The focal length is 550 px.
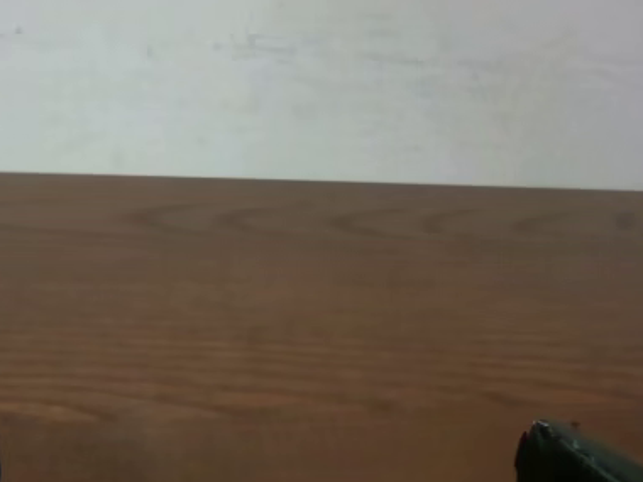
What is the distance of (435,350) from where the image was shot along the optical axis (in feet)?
1.299

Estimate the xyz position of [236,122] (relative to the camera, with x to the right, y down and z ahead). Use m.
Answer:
(-0.092, -0.126, 0.584)

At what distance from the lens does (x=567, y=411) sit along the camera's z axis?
363mm

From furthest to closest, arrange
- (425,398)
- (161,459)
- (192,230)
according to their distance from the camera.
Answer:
(192,230) → (425,398) → (161,459)

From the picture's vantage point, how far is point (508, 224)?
0.603 m

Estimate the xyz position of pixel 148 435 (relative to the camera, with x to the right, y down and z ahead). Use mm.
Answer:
(-96, 108, 291)

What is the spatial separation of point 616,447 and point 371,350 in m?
0.154

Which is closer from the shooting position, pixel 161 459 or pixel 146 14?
pixel 161 459

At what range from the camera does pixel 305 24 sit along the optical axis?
0.551 metres

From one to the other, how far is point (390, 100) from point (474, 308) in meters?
0.262

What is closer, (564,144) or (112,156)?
(112,156)

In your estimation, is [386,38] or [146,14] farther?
[386,38]

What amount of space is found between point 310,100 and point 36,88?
28.0 centimetres

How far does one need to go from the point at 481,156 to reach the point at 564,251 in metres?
0.157

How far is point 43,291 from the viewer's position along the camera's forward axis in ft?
1.265

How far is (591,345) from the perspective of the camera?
0.431 metres

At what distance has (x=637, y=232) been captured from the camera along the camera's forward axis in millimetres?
629

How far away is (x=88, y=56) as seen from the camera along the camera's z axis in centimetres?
52.1

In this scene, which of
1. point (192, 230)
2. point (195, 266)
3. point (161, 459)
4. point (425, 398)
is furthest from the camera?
point (192, 230)

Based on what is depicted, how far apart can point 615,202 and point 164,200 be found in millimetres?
528

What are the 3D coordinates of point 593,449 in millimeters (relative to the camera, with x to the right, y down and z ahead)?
(39, 31, 84)

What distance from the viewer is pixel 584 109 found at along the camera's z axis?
66.4cm

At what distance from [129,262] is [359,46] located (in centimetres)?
32.1
